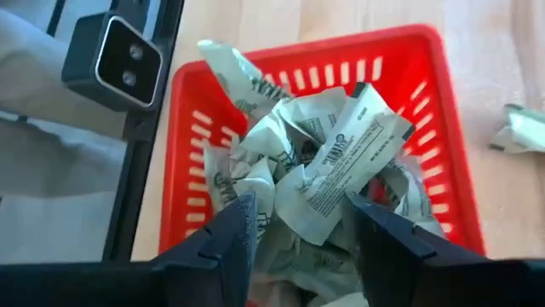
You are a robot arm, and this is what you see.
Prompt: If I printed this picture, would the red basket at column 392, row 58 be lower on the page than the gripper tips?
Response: No.

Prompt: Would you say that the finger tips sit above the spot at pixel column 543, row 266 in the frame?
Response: Yes.

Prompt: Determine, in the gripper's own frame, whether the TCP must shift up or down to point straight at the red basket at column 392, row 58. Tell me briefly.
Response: It's up in the gripper's frame.

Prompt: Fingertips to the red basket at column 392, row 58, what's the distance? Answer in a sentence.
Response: From the end effector fingertips to the red basket at column 392, row 58 it is 70 millimetres.

